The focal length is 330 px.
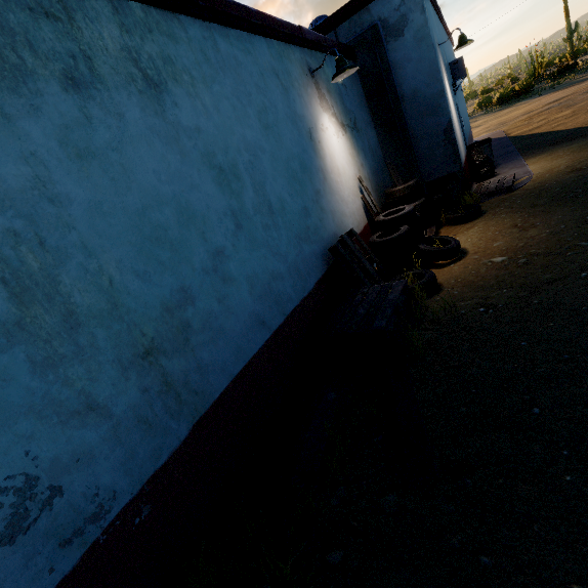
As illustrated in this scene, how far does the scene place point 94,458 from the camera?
188 centimetres

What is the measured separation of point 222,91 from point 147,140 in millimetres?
1378

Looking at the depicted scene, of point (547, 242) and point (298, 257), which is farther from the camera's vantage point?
point (547, 242)

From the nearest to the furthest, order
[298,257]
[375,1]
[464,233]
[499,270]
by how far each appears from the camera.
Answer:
1. [298,257]
2. [499,270]
3. [464,233]
4. [375,1]

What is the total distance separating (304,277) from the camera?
4.23 m

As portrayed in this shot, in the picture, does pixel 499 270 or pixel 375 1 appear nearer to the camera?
pixel 499 270

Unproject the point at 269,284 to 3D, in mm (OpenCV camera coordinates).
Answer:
(-273, -107, 3586)

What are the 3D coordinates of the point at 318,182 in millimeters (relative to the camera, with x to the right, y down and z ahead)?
(354, -1698, 5038)

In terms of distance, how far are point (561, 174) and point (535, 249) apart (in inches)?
155

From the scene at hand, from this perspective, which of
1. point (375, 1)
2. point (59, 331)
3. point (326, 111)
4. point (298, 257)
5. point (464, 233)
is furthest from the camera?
point (375, 1)

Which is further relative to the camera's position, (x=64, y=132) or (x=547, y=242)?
(x=547, y=242)

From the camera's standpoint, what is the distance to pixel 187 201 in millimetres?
2821

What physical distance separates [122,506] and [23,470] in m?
0.63

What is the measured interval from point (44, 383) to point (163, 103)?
238 cm

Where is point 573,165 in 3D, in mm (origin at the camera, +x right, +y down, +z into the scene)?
(6066, -2804, 7439)

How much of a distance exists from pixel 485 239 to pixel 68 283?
591 cm

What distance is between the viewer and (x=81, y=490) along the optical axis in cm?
180

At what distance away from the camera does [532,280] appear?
4007mm

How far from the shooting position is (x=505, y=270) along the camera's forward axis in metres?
4.49

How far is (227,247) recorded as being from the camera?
314cm

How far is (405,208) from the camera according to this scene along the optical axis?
6039 millimetres

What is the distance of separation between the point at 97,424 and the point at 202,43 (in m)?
3.67

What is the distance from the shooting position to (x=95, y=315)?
2023 mm
